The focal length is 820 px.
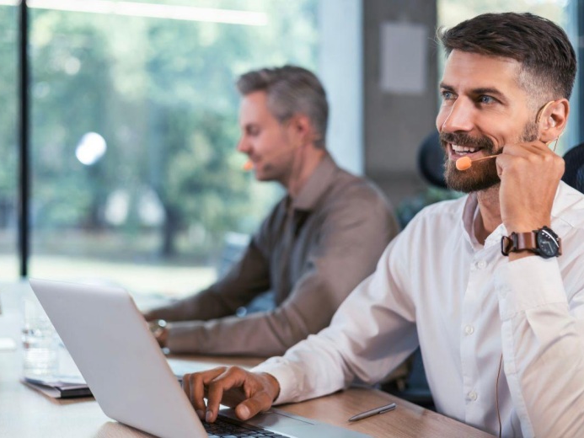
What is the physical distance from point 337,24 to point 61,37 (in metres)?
1.37

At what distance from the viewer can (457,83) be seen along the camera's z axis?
147 centimetres

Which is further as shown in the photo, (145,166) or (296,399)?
(145,166)

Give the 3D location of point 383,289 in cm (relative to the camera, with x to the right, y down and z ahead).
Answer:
(19, 14, 168)

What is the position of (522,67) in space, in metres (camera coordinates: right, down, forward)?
(0.40, -0.26, 1.43)

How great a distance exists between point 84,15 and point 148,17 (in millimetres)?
321

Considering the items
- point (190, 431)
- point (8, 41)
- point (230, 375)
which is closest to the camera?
point (190, 431)

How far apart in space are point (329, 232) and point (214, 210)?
2.23 m

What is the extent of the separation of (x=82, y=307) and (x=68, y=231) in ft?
10.2

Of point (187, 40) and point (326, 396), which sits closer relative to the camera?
point (326, 396)

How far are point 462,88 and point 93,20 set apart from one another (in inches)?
118

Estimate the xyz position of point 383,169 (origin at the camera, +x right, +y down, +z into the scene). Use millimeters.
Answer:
(456, -247, 4103)

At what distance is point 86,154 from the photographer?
13.4 feet

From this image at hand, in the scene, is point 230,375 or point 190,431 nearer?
point 190,431

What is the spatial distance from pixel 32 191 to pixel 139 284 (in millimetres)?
733

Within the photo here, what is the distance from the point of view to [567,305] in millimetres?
1211

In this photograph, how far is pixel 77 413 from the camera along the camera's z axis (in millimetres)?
1343

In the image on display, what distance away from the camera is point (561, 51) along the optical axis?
1.45 metres

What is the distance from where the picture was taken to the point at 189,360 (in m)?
1.88

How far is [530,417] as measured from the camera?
1.20 meters

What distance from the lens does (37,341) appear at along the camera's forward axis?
1.70m

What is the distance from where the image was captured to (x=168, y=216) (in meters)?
4.31

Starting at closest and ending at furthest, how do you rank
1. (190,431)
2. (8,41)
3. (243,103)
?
(190,431) < (243,103) < (8,41)
